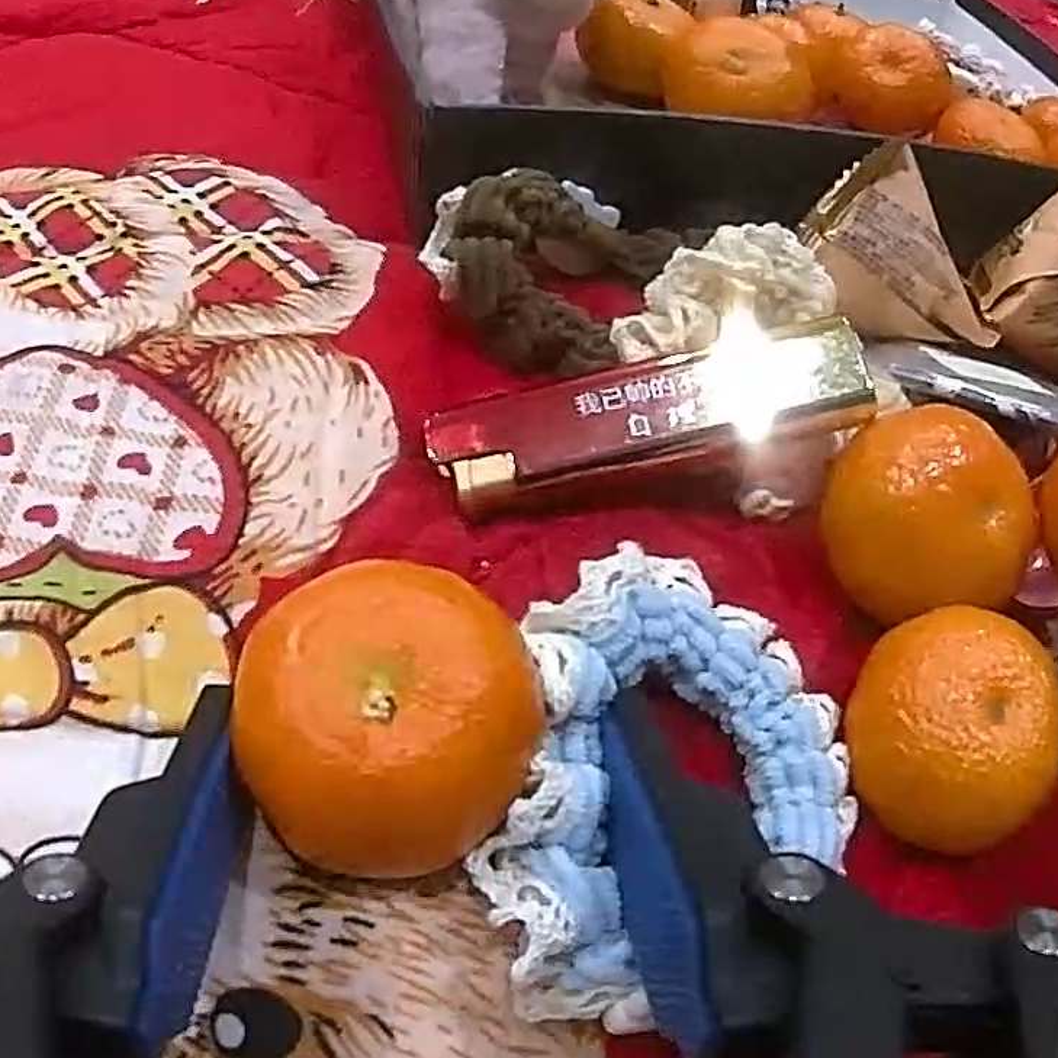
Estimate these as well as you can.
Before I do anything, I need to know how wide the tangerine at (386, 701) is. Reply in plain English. About 3.8 cm, judging by the image.
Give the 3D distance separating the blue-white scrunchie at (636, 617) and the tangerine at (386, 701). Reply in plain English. Best guess: 4.0 cm.
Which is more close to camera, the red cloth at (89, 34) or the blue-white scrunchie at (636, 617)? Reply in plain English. The nearer one is the blue-white scrunchie.
